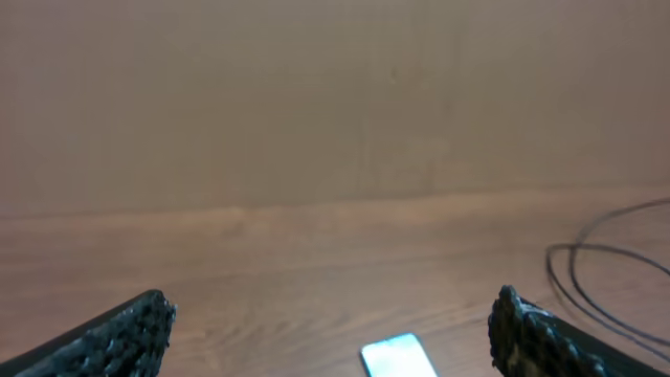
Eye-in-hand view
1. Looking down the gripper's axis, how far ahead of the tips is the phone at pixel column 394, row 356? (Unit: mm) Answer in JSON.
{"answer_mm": 204}
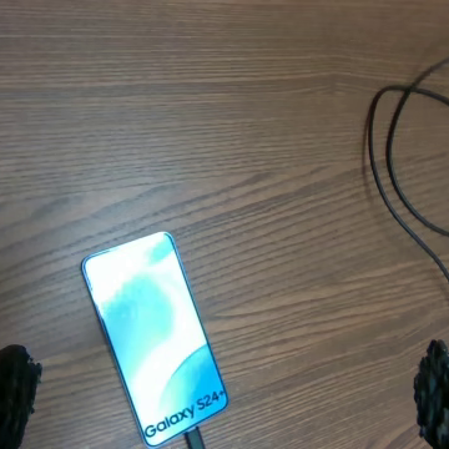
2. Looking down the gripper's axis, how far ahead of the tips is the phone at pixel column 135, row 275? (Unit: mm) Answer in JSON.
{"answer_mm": 203}
